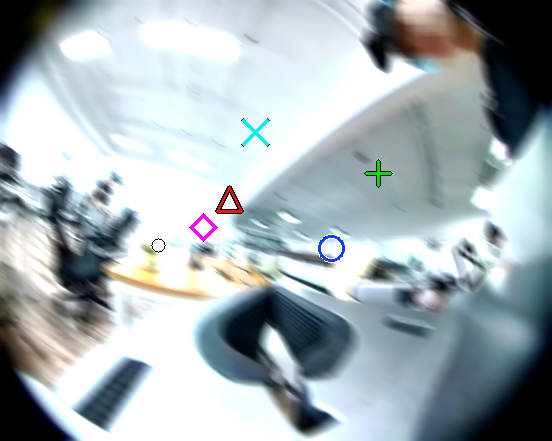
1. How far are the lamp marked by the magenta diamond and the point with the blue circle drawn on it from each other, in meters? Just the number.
6.53
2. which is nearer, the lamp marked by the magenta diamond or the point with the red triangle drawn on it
lamp marked by the magenta diamond
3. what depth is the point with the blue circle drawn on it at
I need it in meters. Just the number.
6.15
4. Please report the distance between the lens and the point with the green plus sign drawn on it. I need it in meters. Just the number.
2.32
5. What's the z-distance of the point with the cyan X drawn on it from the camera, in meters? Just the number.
2.80
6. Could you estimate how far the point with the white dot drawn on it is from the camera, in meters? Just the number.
0.45
